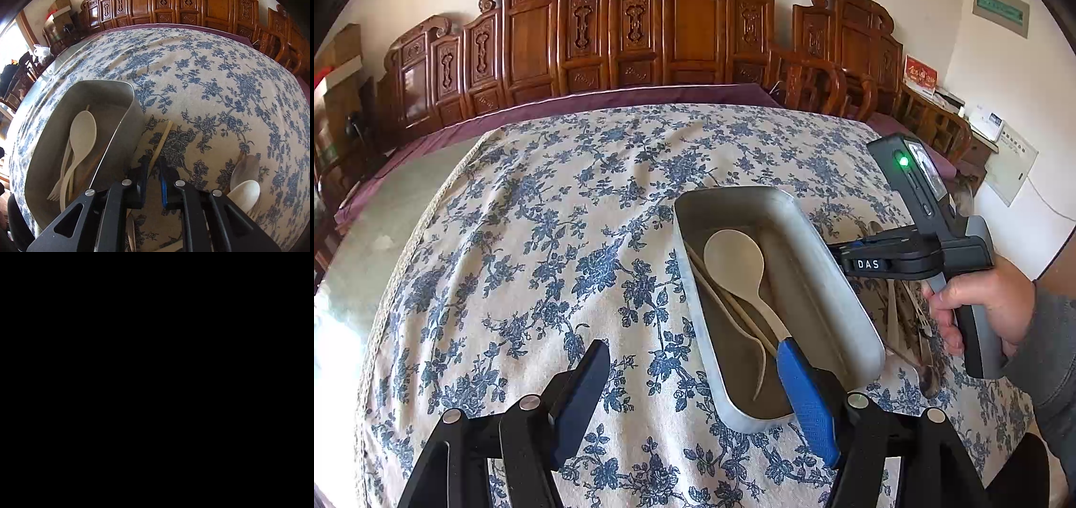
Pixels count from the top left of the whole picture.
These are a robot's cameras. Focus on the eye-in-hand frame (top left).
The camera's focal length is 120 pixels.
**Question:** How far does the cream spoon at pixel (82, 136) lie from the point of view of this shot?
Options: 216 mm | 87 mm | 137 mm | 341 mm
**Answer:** 137 mm

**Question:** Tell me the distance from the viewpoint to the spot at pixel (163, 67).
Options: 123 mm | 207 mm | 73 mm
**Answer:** 207 mm

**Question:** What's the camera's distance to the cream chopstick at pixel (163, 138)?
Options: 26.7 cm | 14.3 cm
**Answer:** 14.3 cm

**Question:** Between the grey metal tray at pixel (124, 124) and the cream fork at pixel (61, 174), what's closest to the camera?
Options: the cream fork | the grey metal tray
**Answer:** the grey metal tray

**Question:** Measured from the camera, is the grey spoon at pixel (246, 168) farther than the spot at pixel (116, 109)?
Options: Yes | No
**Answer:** No

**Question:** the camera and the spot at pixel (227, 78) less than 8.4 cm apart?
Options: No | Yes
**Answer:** No

